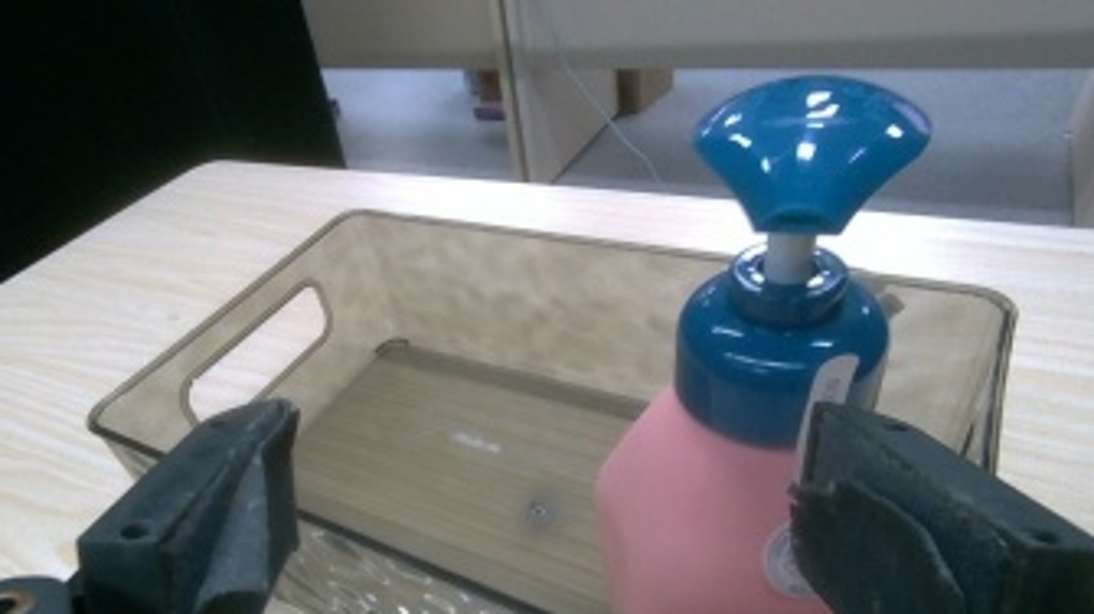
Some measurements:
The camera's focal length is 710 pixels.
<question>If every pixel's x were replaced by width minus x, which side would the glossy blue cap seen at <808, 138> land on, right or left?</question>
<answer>Left</answer>
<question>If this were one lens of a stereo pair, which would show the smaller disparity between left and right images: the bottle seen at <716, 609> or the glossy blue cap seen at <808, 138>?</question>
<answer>The bottle</answer>
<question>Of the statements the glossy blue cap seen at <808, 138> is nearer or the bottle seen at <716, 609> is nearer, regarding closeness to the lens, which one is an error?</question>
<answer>The bottle is nearer</answer>
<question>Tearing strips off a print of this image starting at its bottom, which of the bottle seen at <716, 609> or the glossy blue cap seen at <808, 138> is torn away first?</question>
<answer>The bottle</answer>
